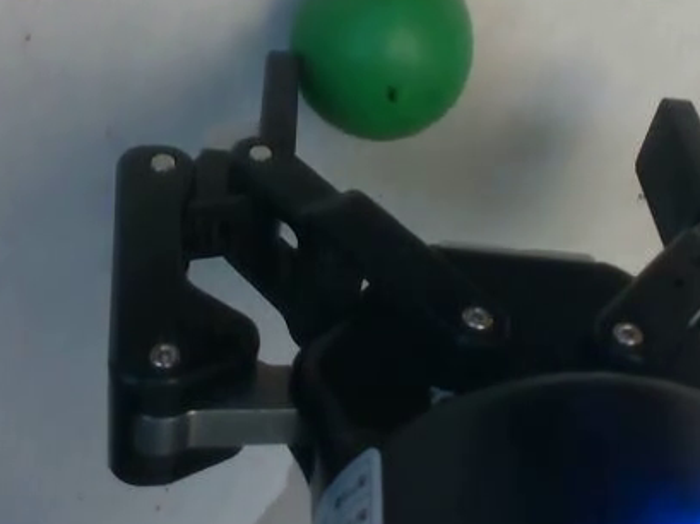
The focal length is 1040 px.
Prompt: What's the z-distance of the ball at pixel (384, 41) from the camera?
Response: 22.3 cm or so.

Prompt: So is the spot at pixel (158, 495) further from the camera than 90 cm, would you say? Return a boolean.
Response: False

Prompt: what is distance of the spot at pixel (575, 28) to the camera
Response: Roughly 26.8 cm.

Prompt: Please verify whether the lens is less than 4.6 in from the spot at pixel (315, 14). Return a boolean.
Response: False

